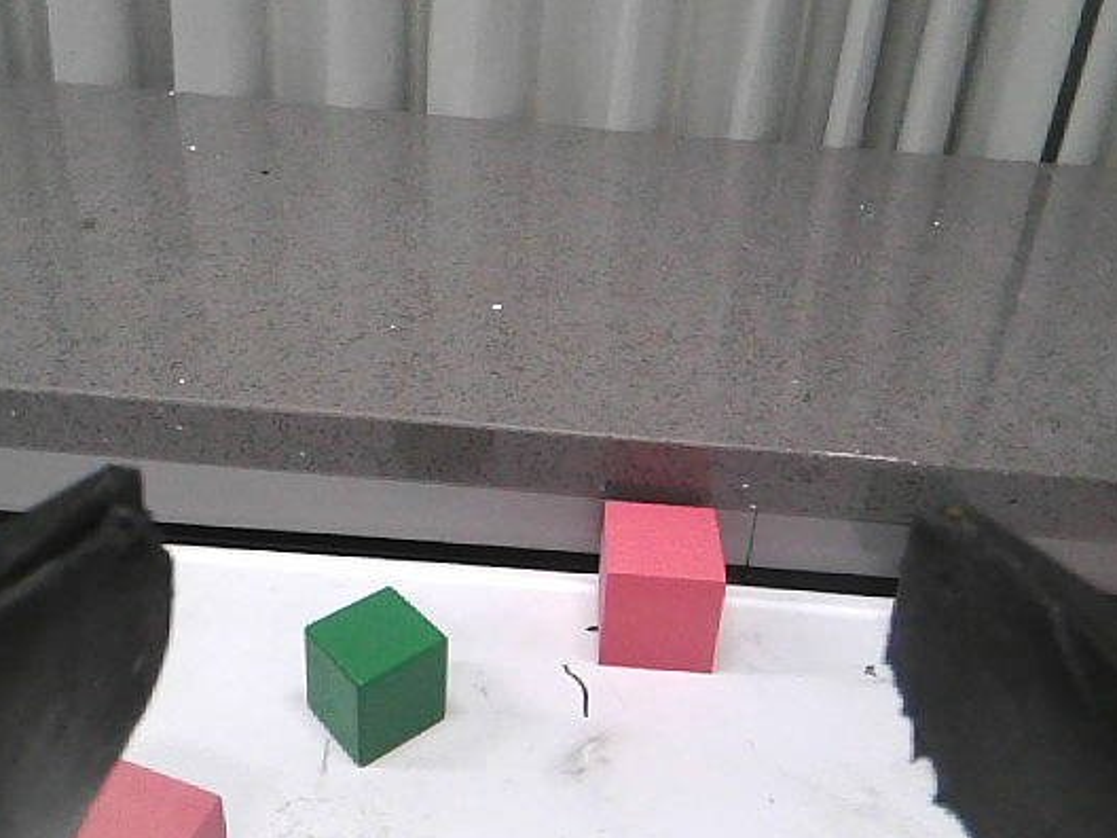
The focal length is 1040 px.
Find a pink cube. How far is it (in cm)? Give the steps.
Position in the image: (661, 549)
Edges: (656, 668), (667, 505)
Span in the image = sqrt((667 - 656)^2 + (668 - 505)^2) = 163 px
Physical span: about 8.2 cm
Distance from the camera = focal length * physical span / span in the image = 1040 * 8.2 / 163 = 52.3 cm
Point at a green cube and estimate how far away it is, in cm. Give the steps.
Position in the image: (373, 654)
Edges: (311, 709), (441, 633)
Span in the image = sqrt((441 - 311)^2 + (709 - 633)^2) = 151 px
Physical span: about 7.2 cm
Distance from the camera = focal length * physical span / span in the image = 1040 * 7.2 / 151 = 49.6 cm
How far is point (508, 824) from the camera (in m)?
0.45
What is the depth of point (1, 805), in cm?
7.6
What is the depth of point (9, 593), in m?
0.07
